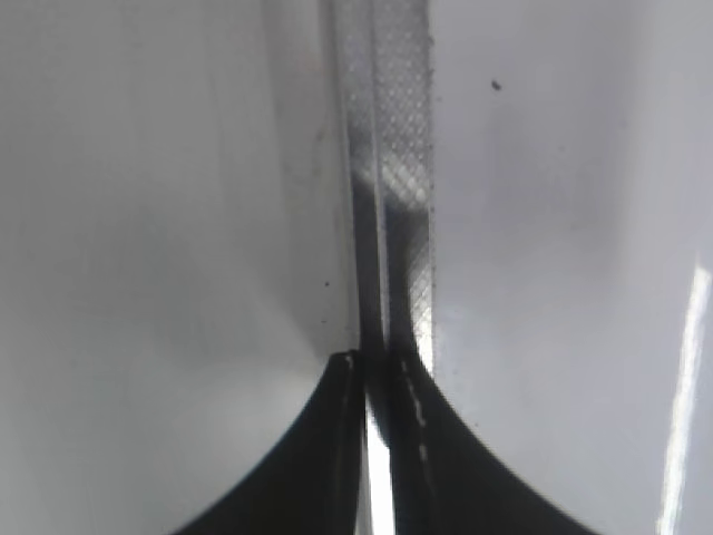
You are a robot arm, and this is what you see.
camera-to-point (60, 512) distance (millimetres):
118
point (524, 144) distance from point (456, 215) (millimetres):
18
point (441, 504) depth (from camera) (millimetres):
67
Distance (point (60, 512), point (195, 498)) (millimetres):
28
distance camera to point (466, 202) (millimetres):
105
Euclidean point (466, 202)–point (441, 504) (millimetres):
56
